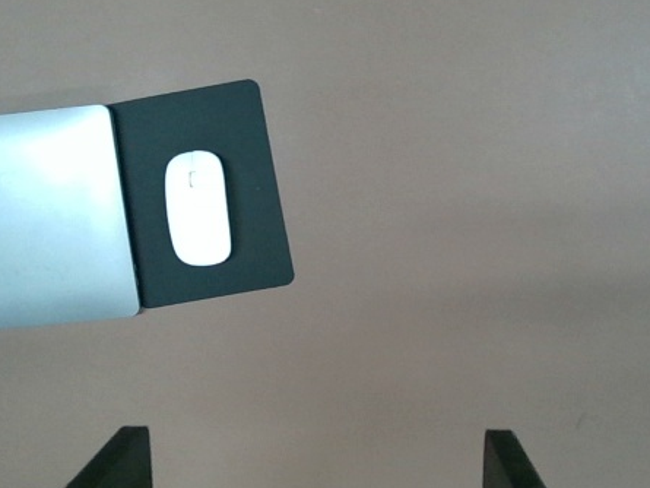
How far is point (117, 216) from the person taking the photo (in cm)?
57.2

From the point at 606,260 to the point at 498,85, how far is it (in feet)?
0.699

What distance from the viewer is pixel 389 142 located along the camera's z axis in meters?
0.563

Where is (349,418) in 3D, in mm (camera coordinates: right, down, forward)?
(27, 186, 603)

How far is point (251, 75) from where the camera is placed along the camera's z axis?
559 millimetres

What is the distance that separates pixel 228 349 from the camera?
59.7 cm

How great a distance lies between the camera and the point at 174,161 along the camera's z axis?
560 millimetres

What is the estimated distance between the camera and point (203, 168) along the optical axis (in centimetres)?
55.8

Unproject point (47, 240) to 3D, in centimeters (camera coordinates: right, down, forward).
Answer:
(-27.6, -0.4, 57.6)

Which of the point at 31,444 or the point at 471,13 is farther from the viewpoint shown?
the point at 31,444

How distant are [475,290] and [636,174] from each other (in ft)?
0.660

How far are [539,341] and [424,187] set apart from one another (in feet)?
0.669

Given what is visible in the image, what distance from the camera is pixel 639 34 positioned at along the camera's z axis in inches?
21.35

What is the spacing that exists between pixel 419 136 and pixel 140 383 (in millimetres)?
386

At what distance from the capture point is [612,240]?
570mm

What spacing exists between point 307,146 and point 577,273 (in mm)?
308

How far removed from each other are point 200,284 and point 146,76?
212mm

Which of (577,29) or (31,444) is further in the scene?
(31,444)

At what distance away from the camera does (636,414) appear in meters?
0.594

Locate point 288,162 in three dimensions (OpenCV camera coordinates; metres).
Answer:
(-0.036, -0.081, 0.569)
